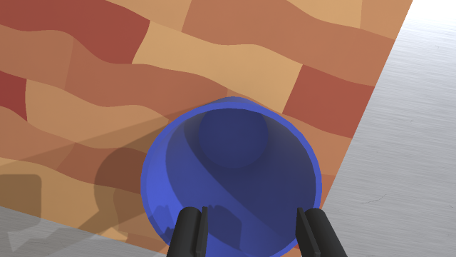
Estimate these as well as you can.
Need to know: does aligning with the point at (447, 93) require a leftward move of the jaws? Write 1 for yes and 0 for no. 0
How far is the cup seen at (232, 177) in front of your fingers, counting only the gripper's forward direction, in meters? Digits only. 0.108
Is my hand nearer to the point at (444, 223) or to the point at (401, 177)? point at (401, 177)
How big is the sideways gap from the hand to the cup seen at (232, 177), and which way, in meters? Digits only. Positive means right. -0.008
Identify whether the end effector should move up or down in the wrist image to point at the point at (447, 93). up
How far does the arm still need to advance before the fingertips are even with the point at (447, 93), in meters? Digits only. 0.127
